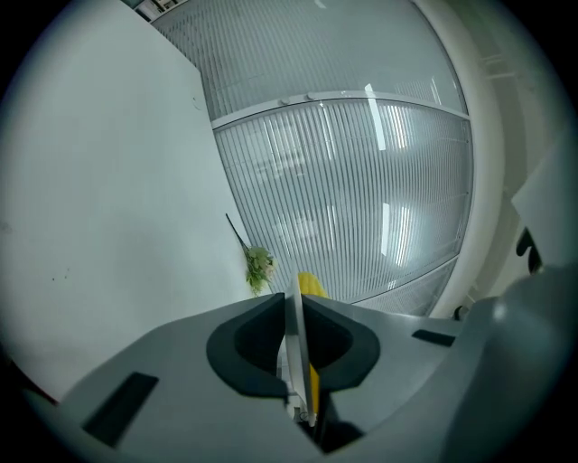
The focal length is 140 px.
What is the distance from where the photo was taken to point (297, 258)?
2.081 feet

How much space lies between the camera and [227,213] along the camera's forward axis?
41.4cm

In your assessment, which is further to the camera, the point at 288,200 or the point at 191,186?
the point at 288,200

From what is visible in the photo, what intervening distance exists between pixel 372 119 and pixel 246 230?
0.706 meters

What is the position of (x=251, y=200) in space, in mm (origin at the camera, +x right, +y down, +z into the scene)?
(-150, -119, 520)

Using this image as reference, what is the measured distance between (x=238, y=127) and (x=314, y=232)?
1.712ft

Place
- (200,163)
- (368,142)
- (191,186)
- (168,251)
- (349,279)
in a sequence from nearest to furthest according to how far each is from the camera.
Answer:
(168,251), (191,186), (200,163), (368,142), (349,279)

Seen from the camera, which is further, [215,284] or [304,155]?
[304,155]

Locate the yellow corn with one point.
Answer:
(312, 288)

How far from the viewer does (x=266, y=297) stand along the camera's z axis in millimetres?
97

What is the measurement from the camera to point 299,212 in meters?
0.552

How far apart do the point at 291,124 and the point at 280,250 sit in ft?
1.701

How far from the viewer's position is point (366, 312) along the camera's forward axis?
6.7 centimetres

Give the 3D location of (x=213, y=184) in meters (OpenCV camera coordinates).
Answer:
(-0.225, -0.138, 0.364)

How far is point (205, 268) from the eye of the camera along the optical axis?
0.263 m

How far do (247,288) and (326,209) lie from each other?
1.406 ft

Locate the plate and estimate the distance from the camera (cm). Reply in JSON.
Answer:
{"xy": [294, 338], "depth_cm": 8.3}

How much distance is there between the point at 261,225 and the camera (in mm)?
562

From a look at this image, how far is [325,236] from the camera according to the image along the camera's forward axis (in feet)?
1.961
